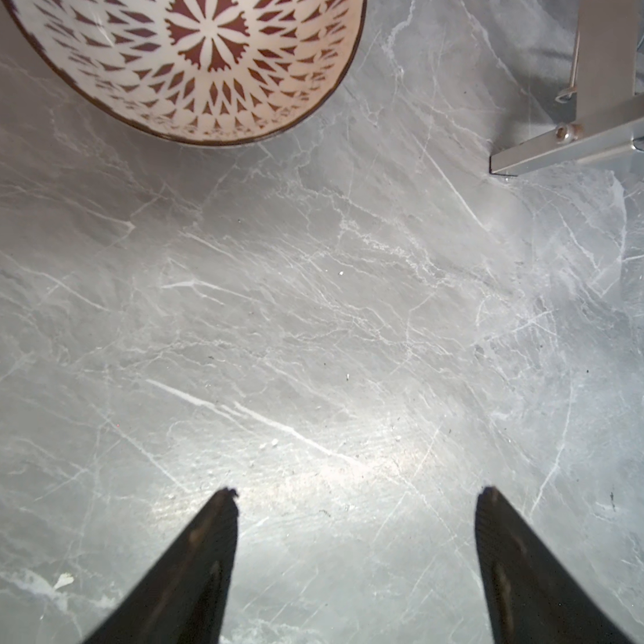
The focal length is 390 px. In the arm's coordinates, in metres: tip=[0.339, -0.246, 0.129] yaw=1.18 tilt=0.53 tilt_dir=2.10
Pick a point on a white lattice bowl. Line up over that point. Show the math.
White lattice bowl: at (176, 38)
Spot straight below the gripper: (287, 383)
Gap right in the image ≈ -0.046 m
Gap up in the image ≈ 0.146 m
Image right, in the arm's axes = (cos(yaw), sin(yaw)) = (cos(1.18), sin(1.18)) = (0.381, 0.925)
Image up, in the arm's axes = (-sin(yaw), cos(yaw)) = (-0.925, 0.381)
Move = gap right × image right + gap up × image up = -0.046 × (0.381, 0.925) + 0.146 × (-0.925, 0.381) = (-0.153, 0.013) m
Target = tip + move = (0.339, -0.246) + (-0.153, 0.013) = (0.186, -0.233) m
Distance to move = √((-0.153)² + 0.013²) = 0.154 m
Lined up before moving (within 0.02 m)? 0.154 ≥ 0.02, so no
